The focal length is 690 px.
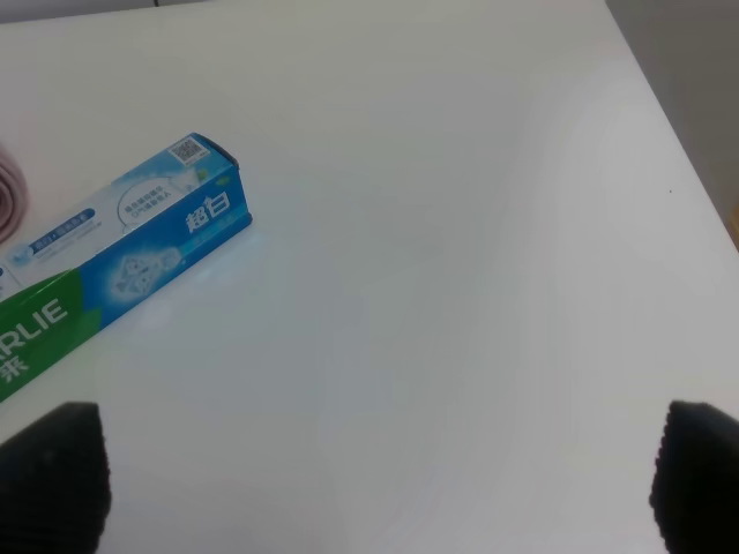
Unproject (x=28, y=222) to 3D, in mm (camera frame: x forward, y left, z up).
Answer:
(477, 230, 40)

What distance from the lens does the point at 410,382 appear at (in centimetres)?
40.0

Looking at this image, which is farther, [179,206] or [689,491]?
[179,206]

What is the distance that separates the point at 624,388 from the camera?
1.291 ft

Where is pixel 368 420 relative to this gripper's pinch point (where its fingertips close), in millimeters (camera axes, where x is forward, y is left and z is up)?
(268, 4, -47)

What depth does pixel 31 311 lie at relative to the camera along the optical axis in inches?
14.99

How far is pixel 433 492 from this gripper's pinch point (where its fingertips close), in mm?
258

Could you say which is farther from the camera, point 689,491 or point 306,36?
point 306,36

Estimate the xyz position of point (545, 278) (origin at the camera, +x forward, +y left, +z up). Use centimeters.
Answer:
(44.0, -11.3, 0.2)

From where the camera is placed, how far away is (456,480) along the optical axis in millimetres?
366

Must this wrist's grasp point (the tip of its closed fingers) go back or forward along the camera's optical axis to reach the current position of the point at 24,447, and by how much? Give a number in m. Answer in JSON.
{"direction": "back", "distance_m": 0.026}

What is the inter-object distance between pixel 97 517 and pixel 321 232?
36.6cm

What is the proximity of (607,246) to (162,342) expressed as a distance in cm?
28.8

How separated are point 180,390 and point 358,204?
17.4cm

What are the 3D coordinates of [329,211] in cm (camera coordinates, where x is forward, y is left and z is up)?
(48.1, 2.6, 4.8)

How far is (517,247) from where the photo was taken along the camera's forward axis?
456mm

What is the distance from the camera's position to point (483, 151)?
510 mm

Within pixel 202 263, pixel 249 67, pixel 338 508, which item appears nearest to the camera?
pixel 338 508

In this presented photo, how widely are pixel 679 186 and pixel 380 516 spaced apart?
0.30 m

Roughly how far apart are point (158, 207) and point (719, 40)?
634 millimetres

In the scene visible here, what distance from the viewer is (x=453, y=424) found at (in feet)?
1.26

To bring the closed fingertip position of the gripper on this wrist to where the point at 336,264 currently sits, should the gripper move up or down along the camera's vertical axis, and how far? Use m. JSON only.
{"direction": "up", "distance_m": 0.042}

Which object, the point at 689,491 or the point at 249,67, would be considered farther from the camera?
the point at 249,67

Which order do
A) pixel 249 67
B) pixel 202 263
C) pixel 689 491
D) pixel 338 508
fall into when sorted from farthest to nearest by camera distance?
1. pixel 249 67
2. pixel 202 263
3. pixel 338 508
4. pixel 689 491

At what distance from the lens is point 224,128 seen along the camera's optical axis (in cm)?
53.5

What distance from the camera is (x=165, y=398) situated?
1.317 feet

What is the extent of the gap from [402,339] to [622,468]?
138mm
